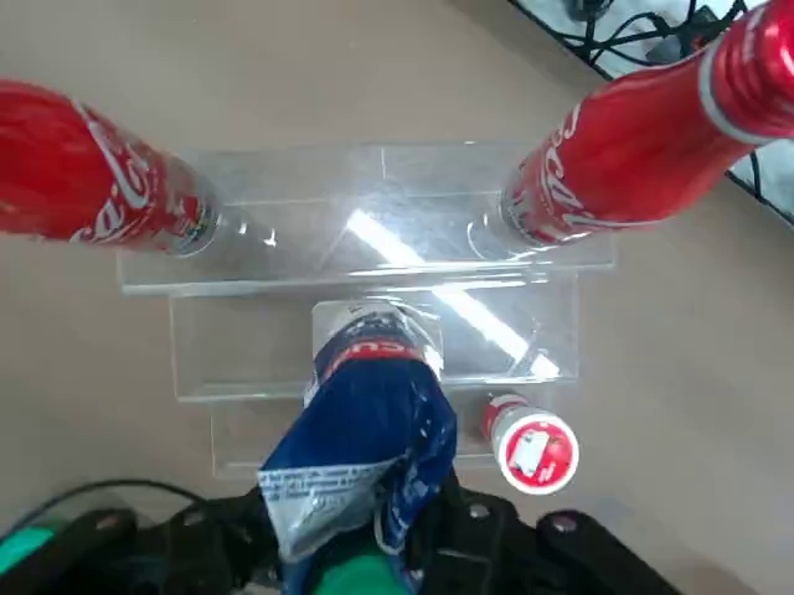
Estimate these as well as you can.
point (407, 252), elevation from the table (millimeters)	151
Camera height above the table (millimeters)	427
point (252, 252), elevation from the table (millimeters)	155
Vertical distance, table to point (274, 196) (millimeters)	157
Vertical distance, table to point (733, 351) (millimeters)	0
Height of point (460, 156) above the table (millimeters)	155
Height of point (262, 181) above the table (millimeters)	157
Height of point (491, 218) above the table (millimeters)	153
